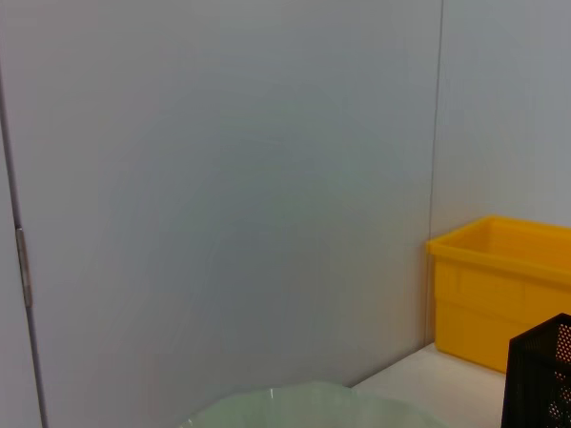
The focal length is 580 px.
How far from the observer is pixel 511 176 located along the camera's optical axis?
70.6cm

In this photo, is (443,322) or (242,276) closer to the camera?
(242,276)

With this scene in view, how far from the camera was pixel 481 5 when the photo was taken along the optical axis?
588 millimetres

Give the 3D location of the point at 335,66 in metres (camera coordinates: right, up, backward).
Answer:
(0.039, 0.117, -0.461)

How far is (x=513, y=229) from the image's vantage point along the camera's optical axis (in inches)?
25.82

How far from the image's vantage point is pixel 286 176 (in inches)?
17.64

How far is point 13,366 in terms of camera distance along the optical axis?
332 millimetres

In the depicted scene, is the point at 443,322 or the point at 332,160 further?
the point at 443,322

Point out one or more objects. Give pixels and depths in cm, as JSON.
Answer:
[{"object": "pen holder", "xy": [548, 378], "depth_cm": 37.9}, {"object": "trash can", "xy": [509, 282], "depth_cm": 53.6}]

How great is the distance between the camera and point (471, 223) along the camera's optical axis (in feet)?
2.121

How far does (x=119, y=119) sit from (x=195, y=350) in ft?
0.575

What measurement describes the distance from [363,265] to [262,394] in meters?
0.156

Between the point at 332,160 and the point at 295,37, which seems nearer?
the point at 295,37

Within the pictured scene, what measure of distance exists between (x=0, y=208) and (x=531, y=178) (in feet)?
2.086

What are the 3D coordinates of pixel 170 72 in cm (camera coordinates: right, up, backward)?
(-7.2, 8.8, -36.2)

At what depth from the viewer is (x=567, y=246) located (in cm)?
61.9

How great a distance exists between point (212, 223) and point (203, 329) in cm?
7.9

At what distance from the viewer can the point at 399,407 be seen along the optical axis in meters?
0.423
